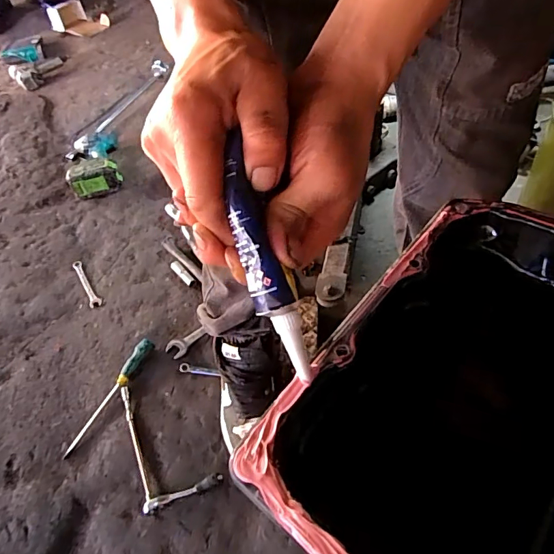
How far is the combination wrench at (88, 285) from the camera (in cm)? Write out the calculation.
Edges: (77, 261), (97, 307)
Actual span across the line of sight ≈ 12.1 cm
Span in the image = √((97 − 77)² + (307 − 261)²) = 50 px
Focal length ≈ 440 px
Distance = focal length × actual span / span in the image = 440 × 12.1 / 50 = 106.5 cm
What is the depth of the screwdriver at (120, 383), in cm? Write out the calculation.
Edges: (147, 339), (66, 459)
Actual span across the line of sight ≈ 27.2 cm
Span in the image = √((147 − 66)² + (459 − 339)²) = 145 px
Distance = focal length × actual span / span in the image = 440 × 27.2 / 145 = 82.5 cm
